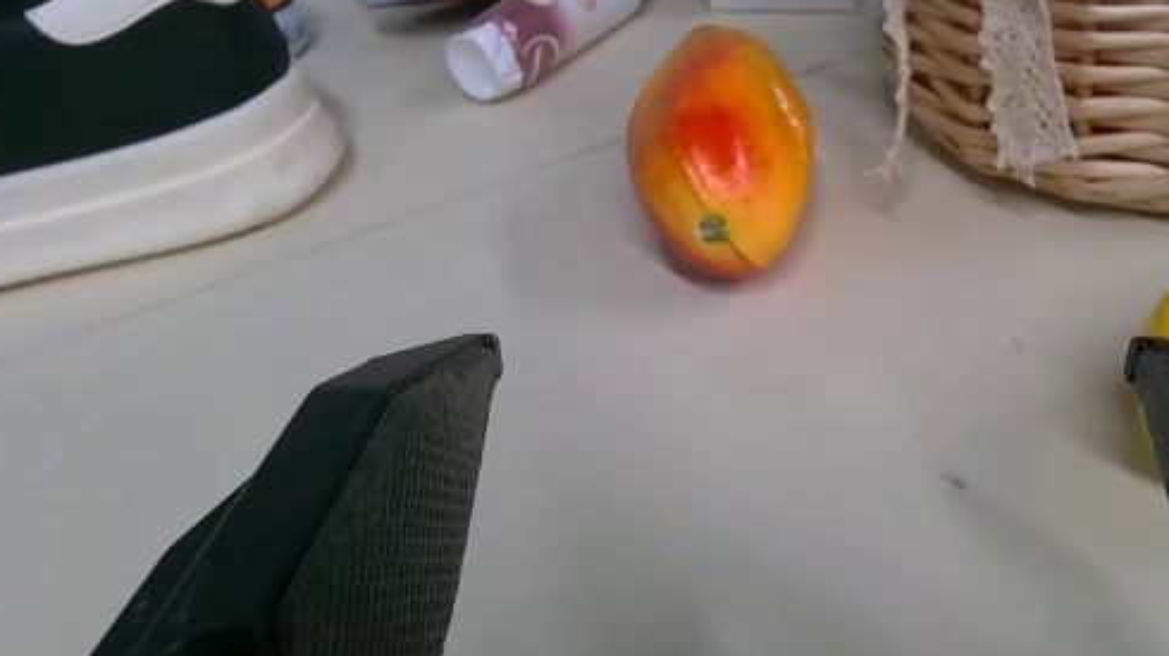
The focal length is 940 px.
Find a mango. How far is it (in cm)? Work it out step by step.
Location: (721, 132)
Edges: (628, 152), (812, 152)
Size in pixels = 812 − 628 = 184 px
Actual size ≈ 5.1 cm
Distance = focal length × actual size / size in pixels = 940 × 5.1 / 184 = 26.1 cm
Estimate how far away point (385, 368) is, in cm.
8.5
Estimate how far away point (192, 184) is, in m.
0.324
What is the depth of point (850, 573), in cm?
18.0
